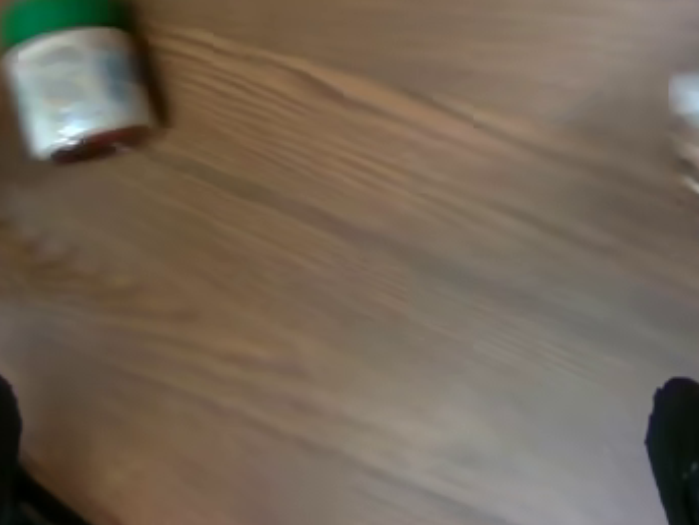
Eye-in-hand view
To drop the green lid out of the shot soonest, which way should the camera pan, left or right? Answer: Right.
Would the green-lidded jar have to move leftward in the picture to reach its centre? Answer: No.
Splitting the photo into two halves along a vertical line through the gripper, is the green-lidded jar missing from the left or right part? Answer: Right.
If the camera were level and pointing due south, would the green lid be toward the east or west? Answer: East.
